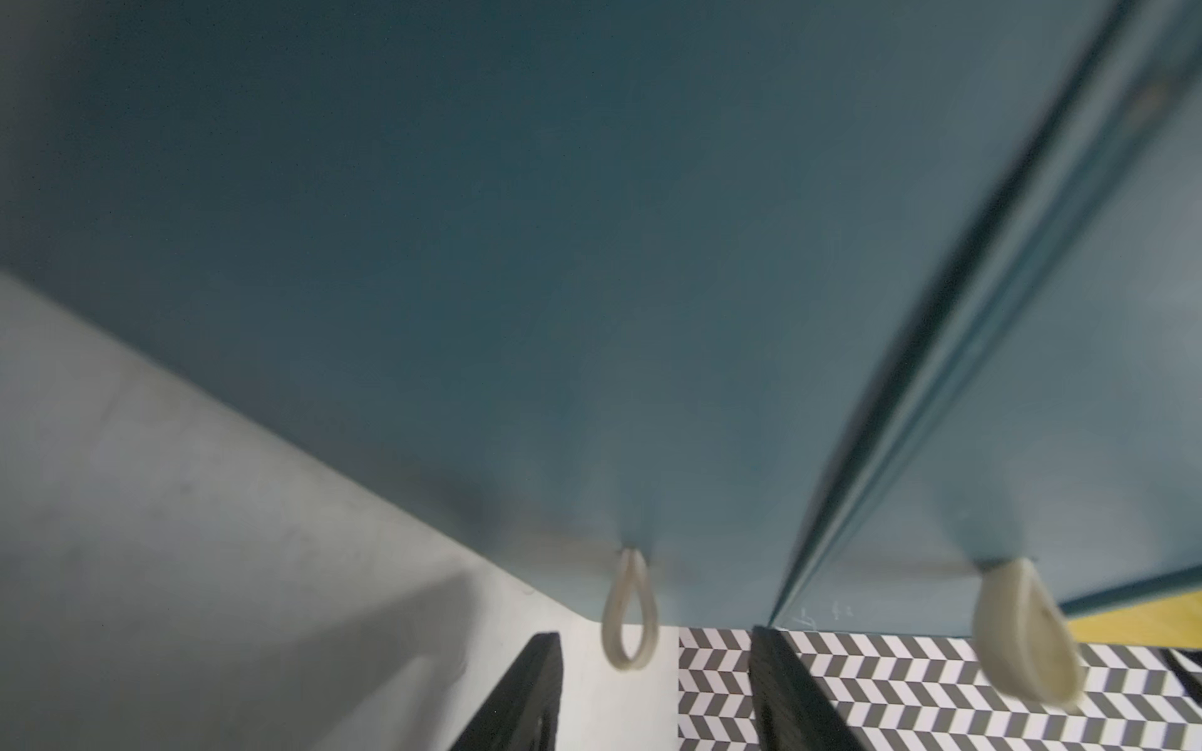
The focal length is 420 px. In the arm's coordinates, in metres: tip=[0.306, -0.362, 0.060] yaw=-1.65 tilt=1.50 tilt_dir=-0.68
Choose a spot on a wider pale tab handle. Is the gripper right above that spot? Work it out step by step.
Wider pale tab handle: at (1023, 638)
Where the gripper would land: (616, 622)
Offset right in the picture ≈ -0.008 m, after correcting for the viewing angle (in raw pixels, the point is right of the landing spot)
Offset up in the picture ≈ -0.004 m
Picture right, in the arm's axes = (cos(yaw), sin(yaw)) = (cos(-1.65), sin(-1.65)) = (-0.079, -0.997)
Picture up, in the arm's axes = (-sin(yaw), cos(yaw)) = (0.997, -0.079)
Move = offset right * picture right + offset up * picture up = -0.008 * (-0.079, -0.997) + (-0.004) * (0.997, -0.079) = (-0.003, 0.008) m
Goal = tip + move = (0.306, -0.362) + (-0.003, 0.008) = (0.303, -0.354) m
Distance to move = sqrt((-0.003)^2 + 0.008^2) = 0.009 m
Lined up (within 0.02 m)? 0.009 < 0.02, so yes
